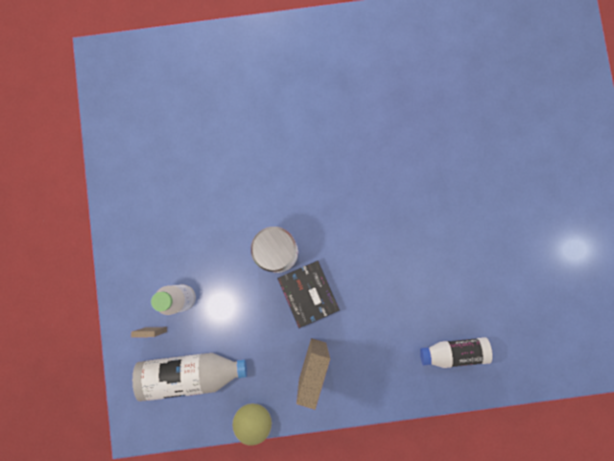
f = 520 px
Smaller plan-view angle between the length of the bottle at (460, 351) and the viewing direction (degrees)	88
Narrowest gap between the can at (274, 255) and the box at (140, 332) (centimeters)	20.1
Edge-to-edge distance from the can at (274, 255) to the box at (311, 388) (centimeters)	12.8
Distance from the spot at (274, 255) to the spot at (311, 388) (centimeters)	21.4
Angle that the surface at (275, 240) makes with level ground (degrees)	0
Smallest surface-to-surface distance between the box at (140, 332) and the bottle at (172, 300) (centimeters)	3.4
